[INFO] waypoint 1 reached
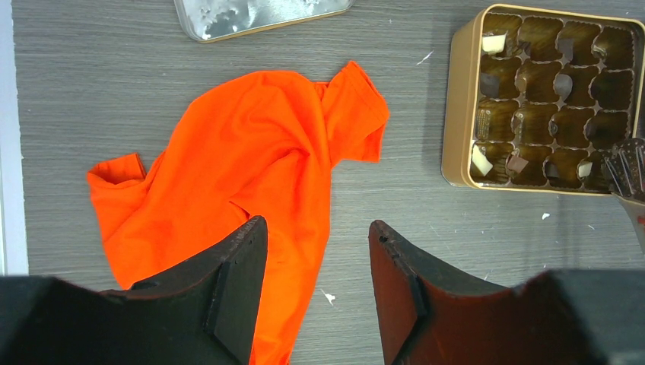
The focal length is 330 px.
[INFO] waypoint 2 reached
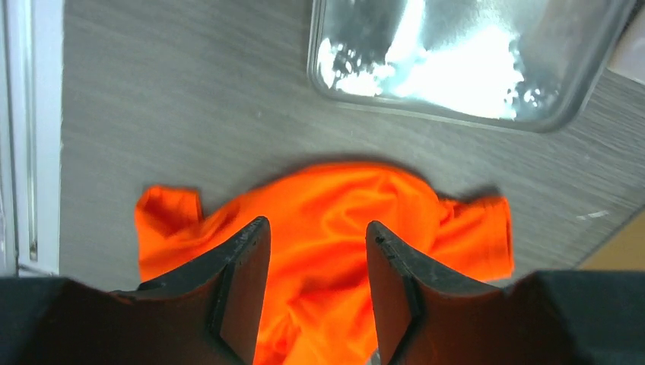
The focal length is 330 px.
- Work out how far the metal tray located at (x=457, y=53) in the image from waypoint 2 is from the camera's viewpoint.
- Roughly 21.7 centimeters from the viewpoint.
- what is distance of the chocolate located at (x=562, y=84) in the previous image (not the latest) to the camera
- 35.0 centimeters or so.
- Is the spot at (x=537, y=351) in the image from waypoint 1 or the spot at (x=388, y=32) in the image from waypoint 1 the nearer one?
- It's the spot at (x=537, y=351) in the image from waypoint 1.
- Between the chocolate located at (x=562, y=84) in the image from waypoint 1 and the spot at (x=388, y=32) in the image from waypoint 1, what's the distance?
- ~19.5 centimeters
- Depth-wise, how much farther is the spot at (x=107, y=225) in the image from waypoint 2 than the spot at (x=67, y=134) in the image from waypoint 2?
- The gap is 4.1 centimeters.
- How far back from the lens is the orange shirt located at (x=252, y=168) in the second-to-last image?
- Around 34.1 centimeters.
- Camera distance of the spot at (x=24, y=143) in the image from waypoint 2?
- Around 26.8 centimeters.
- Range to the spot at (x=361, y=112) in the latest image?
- 24.0 centimeters from the camera.
